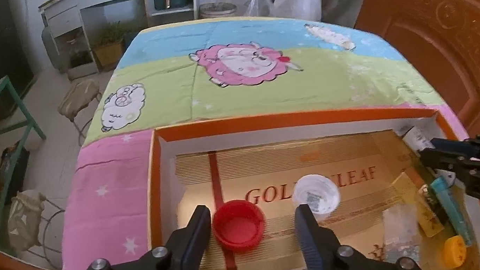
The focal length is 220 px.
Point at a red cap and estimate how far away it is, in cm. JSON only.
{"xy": [239, 225], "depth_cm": 12.5}
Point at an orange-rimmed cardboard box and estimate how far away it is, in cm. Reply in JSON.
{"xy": [157, 176], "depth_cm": 12.0}
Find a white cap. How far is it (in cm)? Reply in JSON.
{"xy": [316, 195], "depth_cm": 13.3}
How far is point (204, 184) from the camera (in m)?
0.144
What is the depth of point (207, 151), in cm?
15.9
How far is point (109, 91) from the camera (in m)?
0.202
